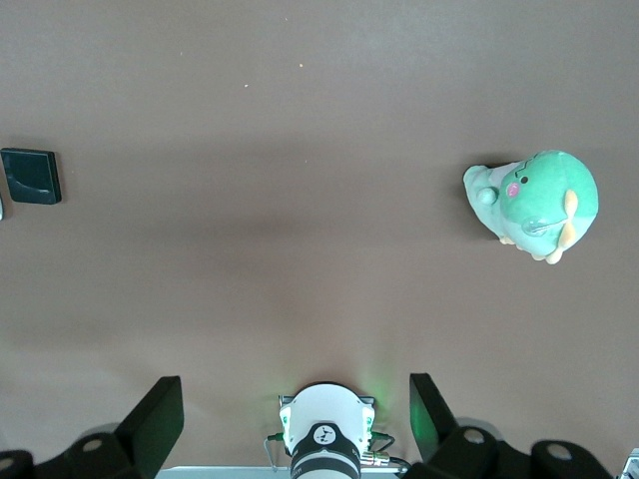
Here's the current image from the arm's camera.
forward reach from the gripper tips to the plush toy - 27 centimeters
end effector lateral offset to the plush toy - 25 centimeters to the right
